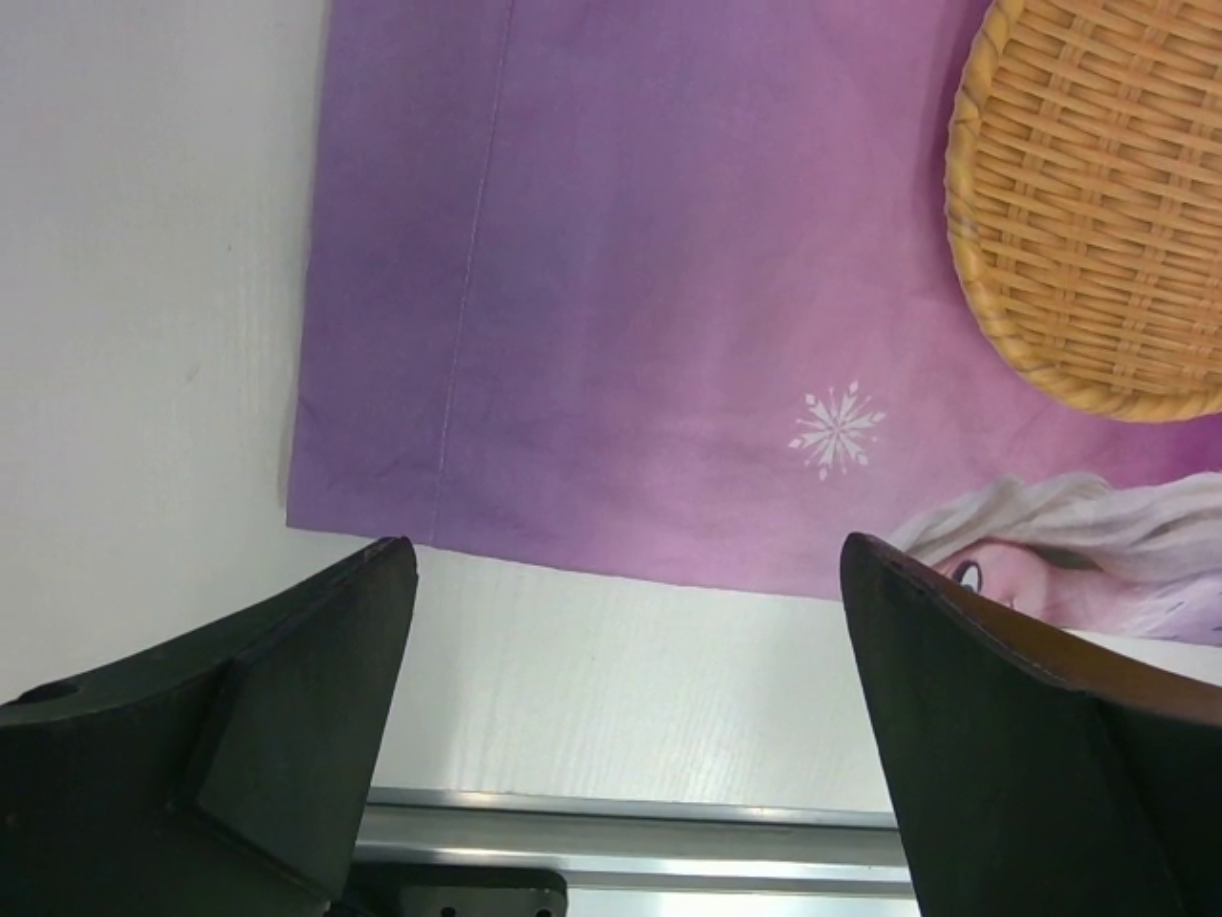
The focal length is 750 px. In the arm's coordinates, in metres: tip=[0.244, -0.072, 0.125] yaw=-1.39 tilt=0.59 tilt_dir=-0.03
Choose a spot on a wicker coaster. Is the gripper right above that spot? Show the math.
Wicker coaster: pixel (1083, 157)
Spot straight below the gripper: (582, 423)
Error right in the picture: about 0.163 m
Error up in the picture: about 0.085 m
Picture right, in the arm's axes = (cos(yaw), sin(yaw)) = (cos(-1.39), sin(-1.39)) = (0.180, -0.984)
Picture up, in the arm's axes = (-sin(yaw), cos(yaw)) = (0.984, 0.180)
Move = error right * picture right + error up * picture up = 0.163 * (0.180, -0.984) + 0.085 * (0.984, 0.180) = (0.113, -0.145) m
Goal = tip + move = (0.244, -0.072) + (0.113, -0.145) = (0.357, -0.217) m
Length of the move = sqrt(0.113^2 + (-0.145)^2) = 0.184 m
Lined up (within 0.02 m)? 0.184 >= 0.02, so no
